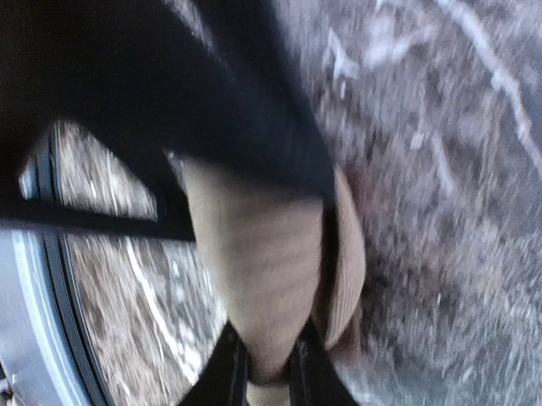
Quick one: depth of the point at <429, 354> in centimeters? About 8.0 cm.
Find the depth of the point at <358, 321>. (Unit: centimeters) About 9.0 cm.
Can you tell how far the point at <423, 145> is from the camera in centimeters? About 7.6 cm.
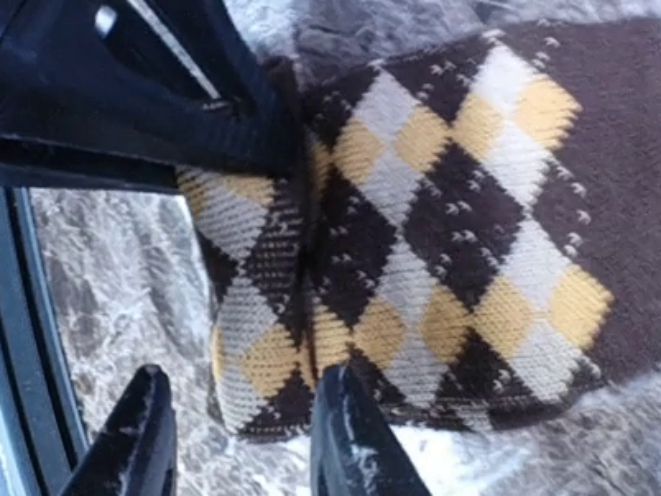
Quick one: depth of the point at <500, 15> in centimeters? About 12.2 cm.
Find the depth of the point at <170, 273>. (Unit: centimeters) About 16.9 cm.
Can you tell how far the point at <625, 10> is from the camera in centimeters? About 10.9 cm.
